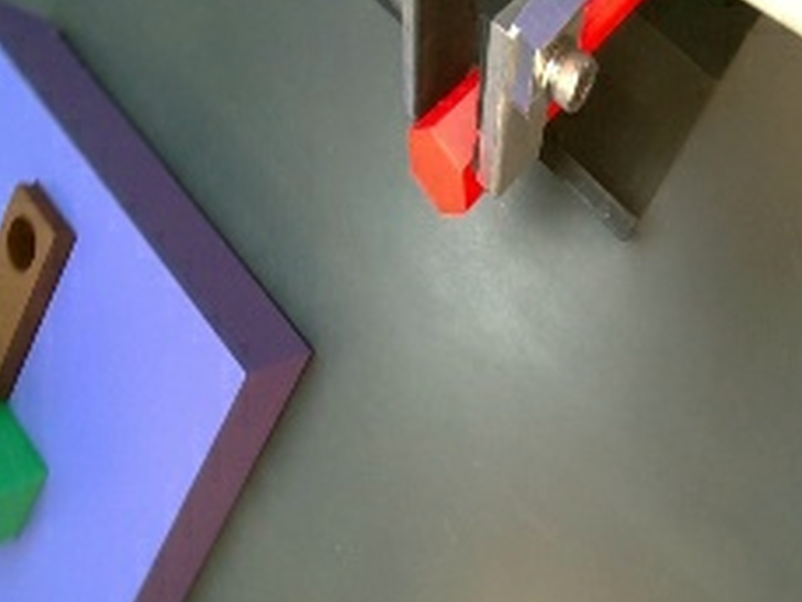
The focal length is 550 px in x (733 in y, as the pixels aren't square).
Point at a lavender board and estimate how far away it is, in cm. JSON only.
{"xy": [152, 386], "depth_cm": 23.2}
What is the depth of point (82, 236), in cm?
24.5
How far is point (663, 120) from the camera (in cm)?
21.2
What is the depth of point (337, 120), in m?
0.265
